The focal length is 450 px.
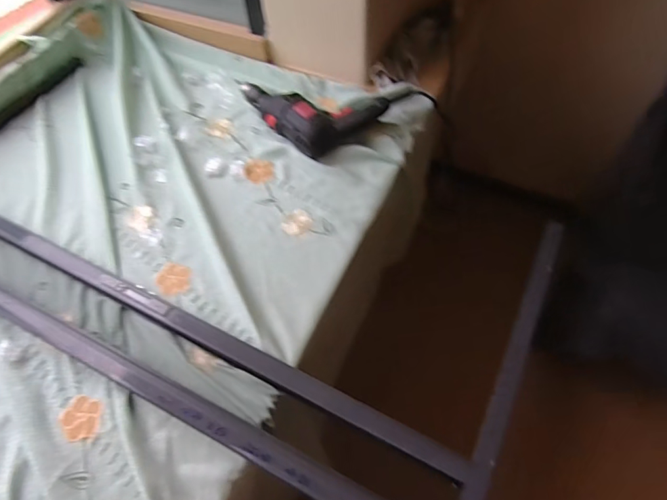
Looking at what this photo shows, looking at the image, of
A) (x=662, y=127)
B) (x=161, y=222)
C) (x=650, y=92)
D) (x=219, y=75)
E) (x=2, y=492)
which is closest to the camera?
(x=2, y=492)

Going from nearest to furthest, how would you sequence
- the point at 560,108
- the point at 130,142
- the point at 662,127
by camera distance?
the point at 130,142
the point at 662,127
the point at 560,108

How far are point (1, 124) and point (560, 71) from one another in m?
1.88

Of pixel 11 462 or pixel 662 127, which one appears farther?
pixel 662 127

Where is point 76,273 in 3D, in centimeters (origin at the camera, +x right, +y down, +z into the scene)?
(-44.4, 4.0, 77.4)

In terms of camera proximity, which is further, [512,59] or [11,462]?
[512,59]

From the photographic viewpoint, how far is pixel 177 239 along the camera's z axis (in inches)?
31.86

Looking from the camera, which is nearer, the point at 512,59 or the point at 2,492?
the point at 2,492

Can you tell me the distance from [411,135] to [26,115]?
0.85 m

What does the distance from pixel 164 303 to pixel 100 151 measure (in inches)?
16.11

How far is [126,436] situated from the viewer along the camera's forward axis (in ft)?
2.03

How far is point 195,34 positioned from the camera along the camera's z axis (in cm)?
106.7

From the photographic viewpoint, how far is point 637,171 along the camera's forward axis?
1.42 meters

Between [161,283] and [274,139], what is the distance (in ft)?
1.23

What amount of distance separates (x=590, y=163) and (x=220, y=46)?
1.51 meters

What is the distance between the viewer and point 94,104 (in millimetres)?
1000

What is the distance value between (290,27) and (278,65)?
95mm

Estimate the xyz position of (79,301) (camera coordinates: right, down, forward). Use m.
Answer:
(-0.422, 0.086, 0.745)

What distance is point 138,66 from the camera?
1.04 metres

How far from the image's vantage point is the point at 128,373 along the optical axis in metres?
0.67

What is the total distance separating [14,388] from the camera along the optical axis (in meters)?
0.67

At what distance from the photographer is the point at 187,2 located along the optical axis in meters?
2.06

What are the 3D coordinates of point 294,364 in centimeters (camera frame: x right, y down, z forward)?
(-5.9, 17.2, 67.3)
